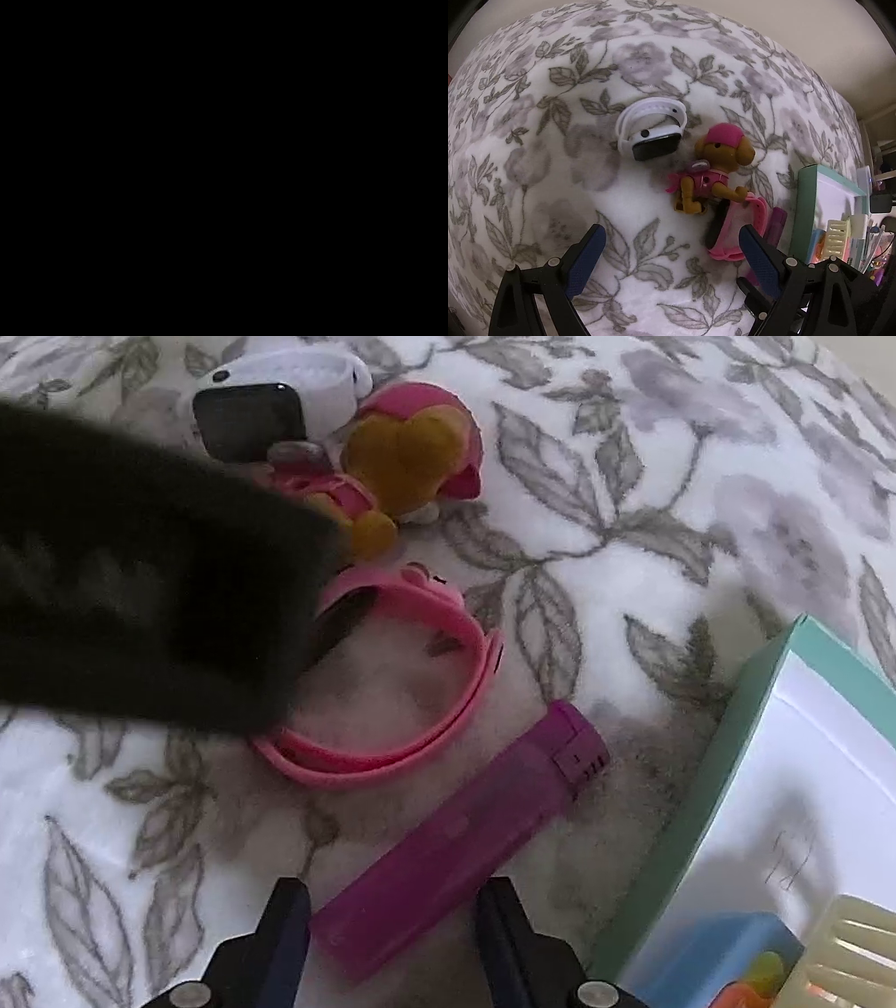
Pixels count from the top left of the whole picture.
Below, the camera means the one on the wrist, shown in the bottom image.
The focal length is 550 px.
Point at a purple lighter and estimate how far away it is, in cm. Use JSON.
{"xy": [462, 834], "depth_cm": 12.0}
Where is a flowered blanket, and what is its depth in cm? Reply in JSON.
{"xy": [648, 434], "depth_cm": 15.6}
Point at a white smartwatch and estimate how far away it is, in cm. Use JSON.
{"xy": [275, 398], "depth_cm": 13.5}
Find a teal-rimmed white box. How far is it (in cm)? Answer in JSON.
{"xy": [693, 826], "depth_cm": 10.2}
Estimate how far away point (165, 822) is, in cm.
13.2
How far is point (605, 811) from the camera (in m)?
0.13
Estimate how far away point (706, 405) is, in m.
0.16
